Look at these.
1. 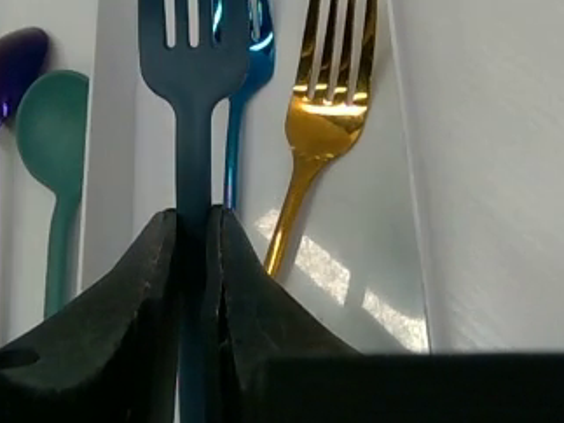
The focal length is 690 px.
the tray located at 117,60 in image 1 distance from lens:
24.6 centimetres
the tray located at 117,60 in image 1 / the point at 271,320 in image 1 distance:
18.3 centimetres
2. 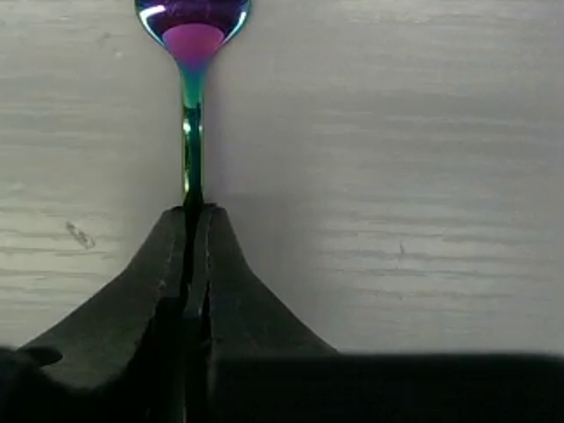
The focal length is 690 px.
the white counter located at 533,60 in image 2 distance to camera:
14.9 centimetres
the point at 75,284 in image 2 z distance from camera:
15.7 centimetres
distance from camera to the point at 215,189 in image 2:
15.1 centimetres
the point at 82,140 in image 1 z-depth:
24.2 centimetres
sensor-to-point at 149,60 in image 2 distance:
14.3 centimetres
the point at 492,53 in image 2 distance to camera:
14.8 centimetres
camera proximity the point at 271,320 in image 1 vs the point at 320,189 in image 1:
the point at 271,320 in image 1
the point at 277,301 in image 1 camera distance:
9.4 centimetres
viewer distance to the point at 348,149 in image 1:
22.7 centimetres
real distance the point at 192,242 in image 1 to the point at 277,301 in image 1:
3.3 centimetres
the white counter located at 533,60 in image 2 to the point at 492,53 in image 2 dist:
0.9 centimetres
